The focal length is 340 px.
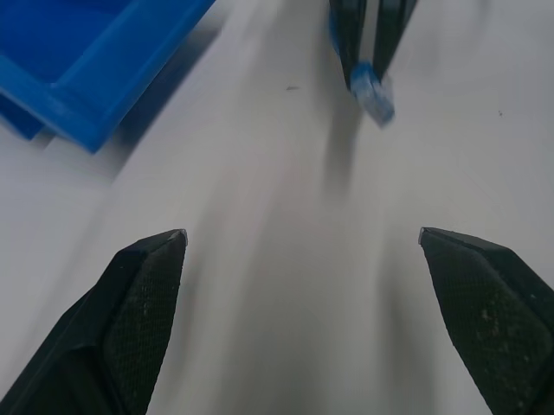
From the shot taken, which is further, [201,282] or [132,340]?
[201,282]

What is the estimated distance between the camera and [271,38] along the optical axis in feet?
0.675

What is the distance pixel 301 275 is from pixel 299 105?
0.304 ft

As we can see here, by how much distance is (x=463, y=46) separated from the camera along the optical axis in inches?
7.55

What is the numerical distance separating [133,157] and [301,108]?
0.299 feet

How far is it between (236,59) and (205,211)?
0.323ft

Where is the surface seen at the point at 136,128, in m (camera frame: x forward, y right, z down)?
(0.182, -0.075, -0.043)

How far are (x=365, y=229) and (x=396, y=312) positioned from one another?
37mm

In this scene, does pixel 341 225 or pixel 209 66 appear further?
pixel 209 66

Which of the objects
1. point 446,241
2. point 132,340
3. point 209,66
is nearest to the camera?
point 132,340

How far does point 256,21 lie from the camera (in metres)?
0.212

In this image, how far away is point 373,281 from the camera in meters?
0.138

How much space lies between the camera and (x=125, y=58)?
0.489ft

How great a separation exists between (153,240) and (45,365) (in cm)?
3.8

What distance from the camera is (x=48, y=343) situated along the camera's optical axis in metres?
0.058

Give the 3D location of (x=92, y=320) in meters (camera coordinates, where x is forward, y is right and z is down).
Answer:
(0.060, -0.033, 0.020)

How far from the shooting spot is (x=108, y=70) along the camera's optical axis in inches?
5.70

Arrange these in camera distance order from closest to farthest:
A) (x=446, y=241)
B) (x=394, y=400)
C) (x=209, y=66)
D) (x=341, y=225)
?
(x=446, y=241) → (x=394, y=400) → (x=341, y=225) → (x=209, y=66)

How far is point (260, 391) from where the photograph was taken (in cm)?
12.3

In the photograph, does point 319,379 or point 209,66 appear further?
point 209,66

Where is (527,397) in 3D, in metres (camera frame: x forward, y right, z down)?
(0.061, 0.045, 0.034)

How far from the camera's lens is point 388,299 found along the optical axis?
13.4cm
